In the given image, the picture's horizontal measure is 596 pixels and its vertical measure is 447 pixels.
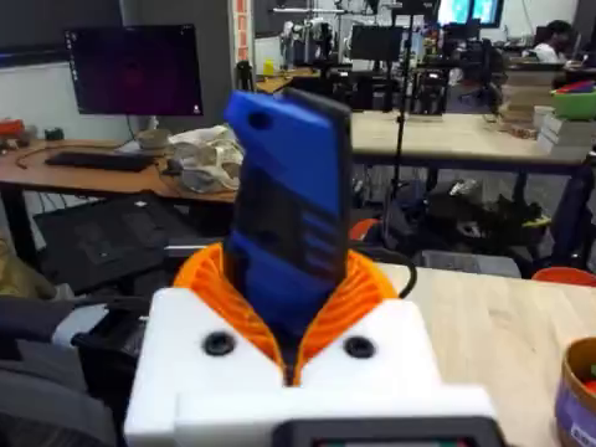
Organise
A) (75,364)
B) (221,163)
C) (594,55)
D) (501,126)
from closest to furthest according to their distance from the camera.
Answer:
(75,364)
(221,163)
(501,126)
(594,55)

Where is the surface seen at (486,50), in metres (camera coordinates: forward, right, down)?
(5.605, 2.287, -2.117)

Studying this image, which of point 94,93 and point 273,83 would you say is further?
point 273,83

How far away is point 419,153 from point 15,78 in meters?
1.974

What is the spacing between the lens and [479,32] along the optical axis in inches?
229.05

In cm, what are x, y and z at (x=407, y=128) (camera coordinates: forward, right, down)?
(250.5, 59.8, -52.1)

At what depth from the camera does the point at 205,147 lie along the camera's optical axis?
1403 millimetres

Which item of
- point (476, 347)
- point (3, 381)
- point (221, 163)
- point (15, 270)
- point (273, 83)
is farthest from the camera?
point (273, 83)

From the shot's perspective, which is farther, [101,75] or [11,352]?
[101,75]

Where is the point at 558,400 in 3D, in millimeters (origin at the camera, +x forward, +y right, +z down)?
(521, 289, 197)

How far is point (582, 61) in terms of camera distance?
5.395 metres

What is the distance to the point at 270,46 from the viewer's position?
539.9 centimetres

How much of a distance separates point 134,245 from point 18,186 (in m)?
1.001

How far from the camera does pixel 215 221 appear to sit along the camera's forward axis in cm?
146.0

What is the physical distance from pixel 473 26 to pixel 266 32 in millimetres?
2608

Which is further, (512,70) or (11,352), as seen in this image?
(512,70)

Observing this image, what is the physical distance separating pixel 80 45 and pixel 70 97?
79.4 cm

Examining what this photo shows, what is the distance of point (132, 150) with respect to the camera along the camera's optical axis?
1.870m

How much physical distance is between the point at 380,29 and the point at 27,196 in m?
4.209

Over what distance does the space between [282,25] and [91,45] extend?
14.560 feet

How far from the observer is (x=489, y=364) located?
645 mm

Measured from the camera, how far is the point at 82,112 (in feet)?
6.346

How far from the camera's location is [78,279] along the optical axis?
793mm
